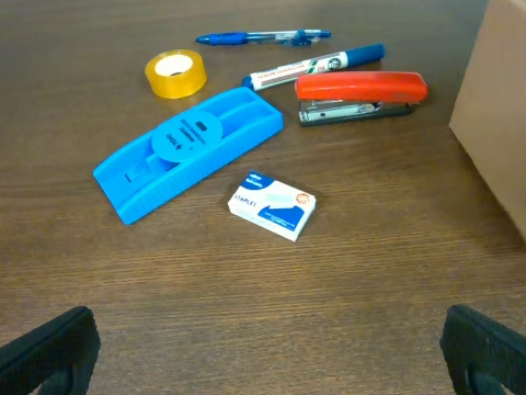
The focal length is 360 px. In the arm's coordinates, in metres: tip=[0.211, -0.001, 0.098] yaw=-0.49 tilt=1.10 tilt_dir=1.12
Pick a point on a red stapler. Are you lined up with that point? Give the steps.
Red stapler: pixel (345, 97)
Spot straight below the gripper: (289, 390)
Offset right in the picture ~ 0.048 m
Offset up in the picture ~ 0.197 m
Picture right, in the arm's axes = (cos(yaw), sin(yaw)) = (cos(-0.49), sin(-0.49)) = (0.882, -0.471)
Picture up, in the arm's axes = (-sin(yaw), cos(yaw)) = (0.471, 0.882)
Move = offset right * picture right + offset up * picture up = 0.048 * (0.882, -0.471) + 0.197 * (0.471, 0.882) = (0.135, 0.151) m
New position = tip + move = (0.211, -0.001) + (0.135, 0.151) = (0.346, 0.150) m
Length of the move = sqrt(0.135**2 + 0.151**2) = 0.203 m
Lined up (within 0.02 m)? 0.203 >= 0.02, so no
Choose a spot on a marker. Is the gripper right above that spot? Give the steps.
Marker: pixel (263, 80)
Spot straight below the gripper: (289, 390)
Offset right in the picture ~ -0.019 m
Offset up in the picture ~ 0.246 m
Picture right, in the arm's axes = (cos(yaw), sin(yaw)) = (cos(-0.49), sin(-0.49)) = (0.882, -0.471)
Picture up, in the arm's axes = (-sin(yaw), cos(yaw)) = (0.471, 0.882)
Move = offset right * picture right + offset up * picture up = -0.019 * (0.882, -0.471) + 0.246 * (0.471, 0.882) = (0.099, 0.226) m
New position = tip + move = (0.211, -0.001) + (0.099, 0.226) = (0.310, 0.225) m
Length of the move = sqrt(0.099**2 + 0.226**2) = 0.247 m
Lined up (within 0.02 m)? 0.247 >= 0.02, so no
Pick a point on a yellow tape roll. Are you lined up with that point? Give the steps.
Yellow tape roll: pixel (175, 70)
Spot straight below the gripper: (289, 390)
Offset right in the picture ~ -0.103 m
Offset up in the picture ~ 0.267 m
Picture right, in the arm's axes = (cos(yaw), sin(yaw)) = (cos(-0.49), sin(-0.49)) = (0.882, -0.471)
Picture up, in the arm's axes = (-sin(yaw), cos(yaw)) = (0.471, 0.882)
Move = offset right * picture right + offset up * picture up = -0.103 * (0.882, -0.471) + 0.267 * (0.471, 0.882) = (0.035, 0.284) m
New position = tip + move = (0.211, -0.001) + (0.035, 0.284) = (0.246, 0.283) m
Length of the move = sqrt(0.035**2 + 0.284**2) = 0.286 m
Lined up (within 0.02 m)? 0.286 >= 0.02, so no
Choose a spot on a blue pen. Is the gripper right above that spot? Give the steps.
Blue pen: pixel (301, 37)
Spot straight below the gripper: (289, 390)
Offset right in the picture ~ 0.019 m
Offset up in the picture ~ 0.322 m
Picture right, in the arm's axes = (cos(yaw), sin(yaw)) = (cos(-0.49), sin(-0.49)) = (0.882, -0.471)
Picture up, in the arm's axes = (-sin(yaw), cos(yaw)) = (0.471, 0.882)
Move = offset right * picture right + offset up * picture up = 0.019 * (0.882, -0.471) + 0.322 * (0.471, 0.882) = (0.168, 0.275) m
New position = tip + move = (0.211, -0.001) + (0.168, 0.275) = (0.379, 0.274) m
Length of the move = sqrt(0.168**2 + 0.275**2) = 0.322 m
Lined up (within 0.02 m)? 0.322 >= 0.02, so no
